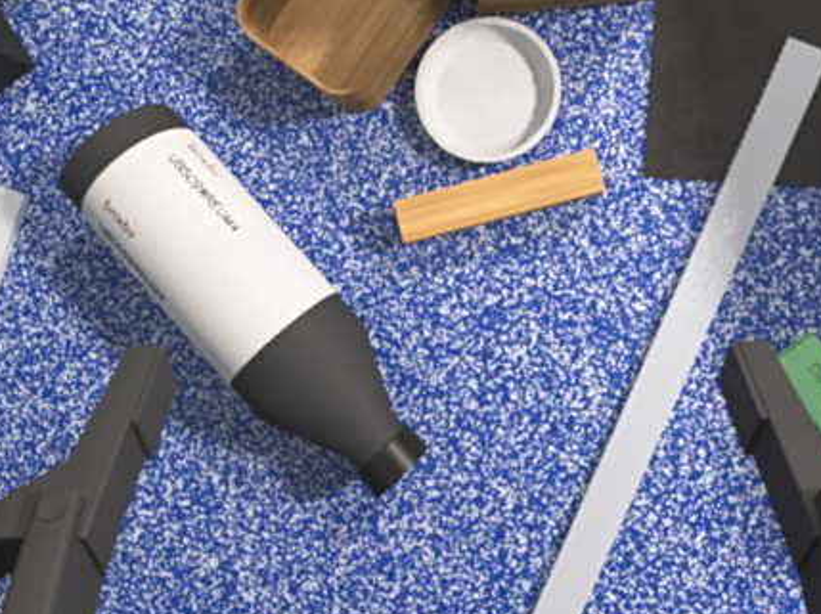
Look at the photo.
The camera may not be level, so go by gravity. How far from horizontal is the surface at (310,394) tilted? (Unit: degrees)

24 deg

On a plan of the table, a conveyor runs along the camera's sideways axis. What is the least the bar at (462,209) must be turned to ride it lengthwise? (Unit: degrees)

14 deg

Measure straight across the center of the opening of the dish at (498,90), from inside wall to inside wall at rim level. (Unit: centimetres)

6 centimetres

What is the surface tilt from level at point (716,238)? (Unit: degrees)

0 deg

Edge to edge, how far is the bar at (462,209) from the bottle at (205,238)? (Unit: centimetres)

4 centimetres

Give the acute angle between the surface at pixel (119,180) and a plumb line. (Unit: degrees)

89 deg

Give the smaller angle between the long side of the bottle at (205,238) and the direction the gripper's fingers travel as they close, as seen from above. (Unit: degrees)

48 deg

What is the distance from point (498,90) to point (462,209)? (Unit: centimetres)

6 centimetres

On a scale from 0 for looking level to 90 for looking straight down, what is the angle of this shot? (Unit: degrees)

81 deg

